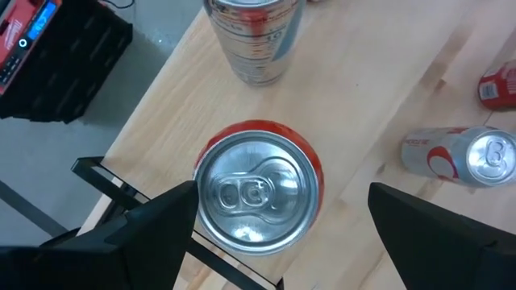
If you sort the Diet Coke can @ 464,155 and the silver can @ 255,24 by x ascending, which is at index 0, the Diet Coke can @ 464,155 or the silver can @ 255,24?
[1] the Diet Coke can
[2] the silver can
[2] the silver can
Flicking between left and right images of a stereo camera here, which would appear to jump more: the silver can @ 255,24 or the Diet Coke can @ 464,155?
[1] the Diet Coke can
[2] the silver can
[2] the silver can
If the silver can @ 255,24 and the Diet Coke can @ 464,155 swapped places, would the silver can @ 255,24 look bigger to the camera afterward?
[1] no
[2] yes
[1] no
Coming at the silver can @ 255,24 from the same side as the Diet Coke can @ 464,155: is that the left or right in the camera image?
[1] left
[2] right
[2] right
